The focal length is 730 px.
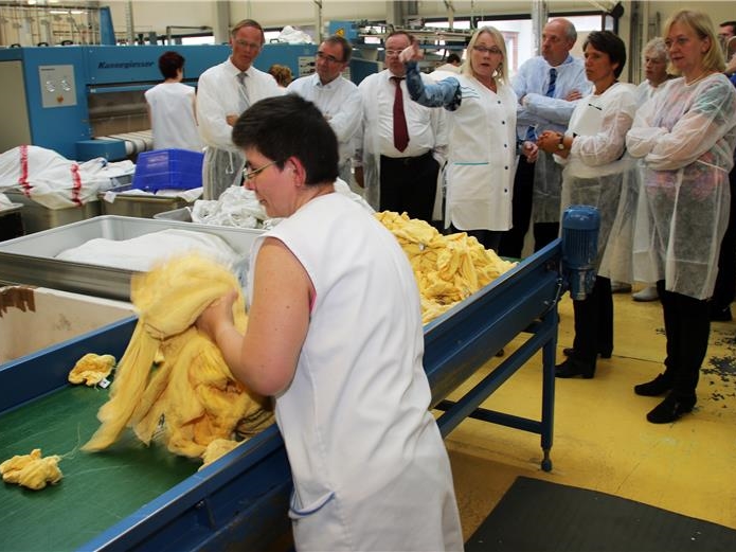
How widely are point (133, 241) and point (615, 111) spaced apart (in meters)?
2.00

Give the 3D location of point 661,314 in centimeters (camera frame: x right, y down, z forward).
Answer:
(169, 22, 417)

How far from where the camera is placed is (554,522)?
7.81 ft

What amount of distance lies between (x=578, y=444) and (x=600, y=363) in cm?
79

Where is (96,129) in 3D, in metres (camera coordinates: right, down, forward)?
(-1.98, -1.07, 5.39)

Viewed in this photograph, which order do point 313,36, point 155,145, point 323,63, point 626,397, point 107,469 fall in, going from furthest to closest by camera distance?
point 313,36 > point 155,145 > point 323,63 > point 626,397 > point 107,469

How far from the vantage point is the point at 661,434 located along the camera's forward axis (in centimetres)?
289

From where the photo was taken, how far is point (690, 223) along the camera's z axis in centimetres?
278

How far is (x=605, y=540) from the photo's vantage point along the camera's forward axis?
7.44 ft

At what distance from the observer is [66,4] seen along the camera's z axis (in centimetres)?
576

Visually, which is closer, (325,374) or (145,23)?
(325,374)

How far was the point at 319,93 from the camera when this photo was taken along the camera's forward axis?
443cm

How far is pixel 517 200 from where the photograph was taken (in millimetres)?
4102

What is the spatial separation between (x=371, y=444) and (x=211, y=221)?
6.70 ft

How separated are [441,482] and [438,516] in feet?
0.21

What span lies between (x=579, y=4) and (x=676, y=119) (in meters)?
7.28

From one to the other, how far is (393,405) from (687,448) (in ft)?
6.45

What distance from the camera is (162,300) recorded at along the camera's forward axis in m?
1.49

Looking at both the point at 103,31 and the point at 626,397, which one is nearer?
the point at 626,397

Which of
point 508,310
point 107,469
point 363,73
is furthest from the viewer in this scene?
point 363,73

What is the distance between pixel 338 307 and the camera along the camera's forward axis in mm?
1245

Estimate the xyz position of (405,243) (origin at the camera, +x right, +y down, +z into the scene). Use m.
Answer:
(0.13, -0.11, 2.52)

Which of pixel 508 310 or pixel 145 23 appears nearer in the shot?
pixel 508 310
